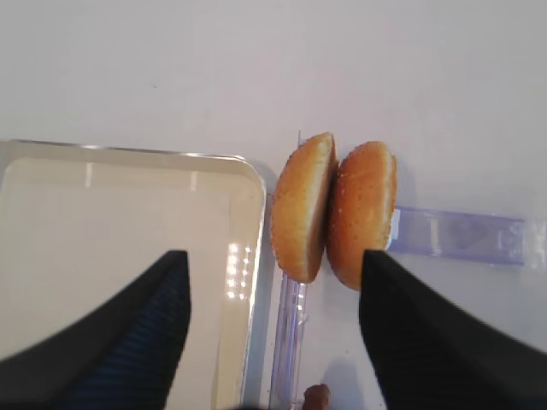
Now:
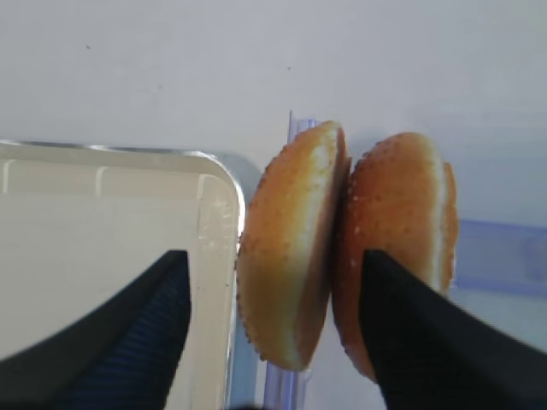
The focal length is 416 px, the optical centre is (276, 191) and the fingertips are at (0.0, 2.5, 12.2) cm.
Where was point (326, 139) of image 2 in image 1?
[325, 140]
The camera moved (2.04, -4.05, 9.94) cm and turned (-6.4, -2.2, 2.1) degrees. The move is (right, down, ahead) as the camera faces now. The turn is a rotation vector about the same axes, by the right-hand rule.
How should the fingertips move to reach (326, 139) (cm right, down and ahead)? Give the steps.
In image 1: (325, 140)
Lens distortion: small
Without the rotation = (325, 140) rotated by (6.4, 2.2, -2.1) degrees = (340, 89)
Parallax in y = 89 - 139 = -50 px
Pixels from centre = 89 - 191 = -102 px
Depth = (focal length · move down - pixels from centre · move ahead) / parallax = (416 · (-4.05) - (-102) · 9.94) / (-50) = (-1684.8 - (-1013.88)) / (-50) = -670.92 / (-50) = 13.4 cm
Right of the camera = (x - centre x) · depth / focal length = (326 - 276) · 13.4 / 416 = 1.6 cm
Down from the camera = (y - centre y) · depth / focal length = (139 - 191) · 13.4 / 416 = -1.7 cm
From the fingertips = (right, down, depth) - fingertips = (1.6, -1.7, 13.4) - (0.0, 2.5, 12.2) = (1.6, -4.2, 1.2) cm
If I closed now, would that point be between the fingertips? no
